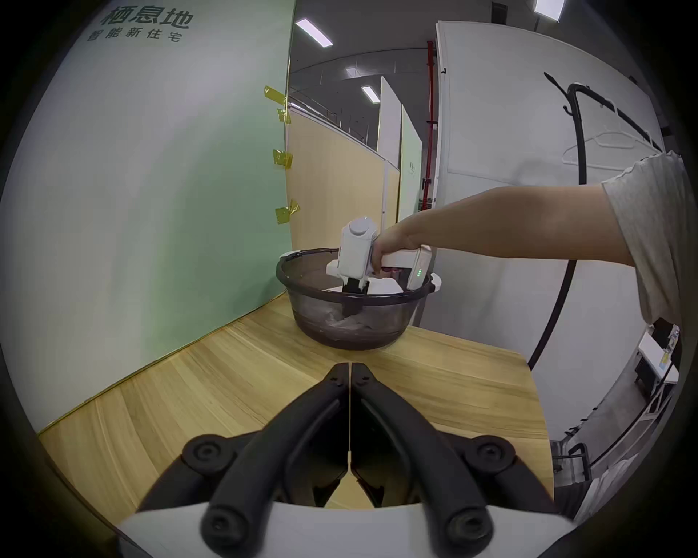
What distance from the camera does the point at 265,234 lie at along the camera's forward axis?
1.825ft

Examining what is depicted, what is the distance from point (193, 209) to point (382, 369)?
0.52 metres

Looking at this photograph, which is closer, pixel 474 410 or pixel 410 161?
pixel 474 410

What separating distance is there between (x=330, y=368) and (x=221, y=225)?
15.89 inches

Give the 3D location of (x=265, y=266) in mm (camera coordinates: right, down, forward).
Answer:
(-243, -39, 568)

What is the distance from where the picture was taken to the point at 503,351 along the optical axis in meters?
0.42

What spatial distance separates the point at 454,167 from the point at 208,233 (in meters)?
0.79

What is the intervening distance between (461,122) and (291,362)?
91.1 centimetres

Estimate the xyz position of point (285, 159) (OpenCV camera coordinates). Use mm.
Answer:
(-206, -390, 576)

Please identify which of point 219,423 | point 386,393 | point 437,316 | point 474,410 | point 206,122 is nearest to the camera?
point 386,393

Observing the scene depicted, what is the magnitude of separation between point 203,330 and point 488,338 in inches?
38.27

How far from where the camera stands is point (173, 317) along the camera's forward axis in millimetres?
326

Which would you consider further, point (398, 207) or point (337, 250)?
point (398, 207)

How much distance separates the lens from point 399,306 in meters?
0.37

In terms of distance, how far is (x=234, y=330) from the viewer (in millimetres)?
444

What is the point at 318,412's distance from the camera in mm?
69

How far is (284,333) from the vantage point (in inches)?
18.15

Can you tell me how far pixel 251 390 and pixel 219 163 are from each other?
49.6 cm

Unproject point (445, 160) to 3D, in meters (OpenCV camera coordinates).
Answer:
(0.347, -0.434, 0.616)

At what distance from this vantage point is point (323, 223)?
0.86 meters

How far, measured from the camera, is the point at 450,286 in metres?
0.74

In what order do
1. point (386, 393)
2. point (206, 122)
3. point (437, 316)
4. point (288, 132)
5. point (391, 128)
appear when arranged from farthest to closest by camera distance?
point (391, 128) → point (437, 316) → point (288, 132) → point (206, 122) → point (386, 393)

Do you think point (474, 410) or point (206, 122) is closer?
point (474, 410)
